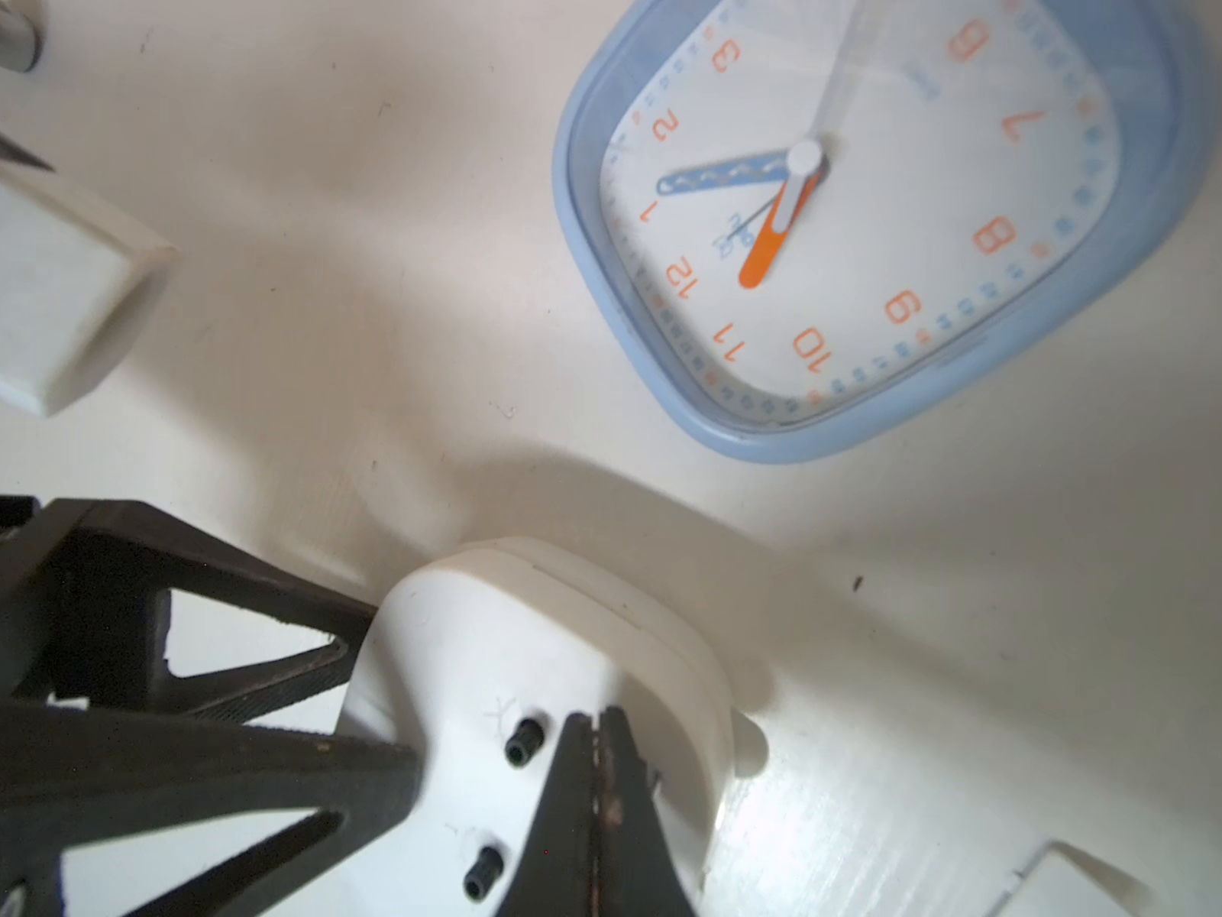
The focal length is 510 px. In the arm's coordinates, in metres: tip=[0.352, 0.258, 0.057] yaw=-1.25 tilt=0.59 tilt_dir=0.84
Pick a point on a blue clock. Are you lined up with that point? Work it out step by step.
Blue clock: pixel (871, 222)
Spot straight below the gripper: (640, 661)
Error right in the image: about 0.050 m
Error up in the image: about 0.090 m
Image right, in the arm's axes = (cos(yaw), sin(yaw)) = (cos(-1.25), sin(-1.25)) = (0.315, -0.949)
Image up, in the arm's axes = (-sin(yaw), cos(yaw)) = (0.949, 0.315)
Move = error right * image right + error up * image up = 0.050 * (0.315, -0.949) + 0.090 * (0.949, 0.315) = (0.101, -0.019) m
Goal = tip + move = (0.352, 0.258) + (0.101, -0.019) = (0.453, 0.239) m
Distance to move = sqrt(0.101^2 + (-0.019)^2) = 0.103 m
Lined up (within 0.02 m)? 0.103 >= 0.02, so no
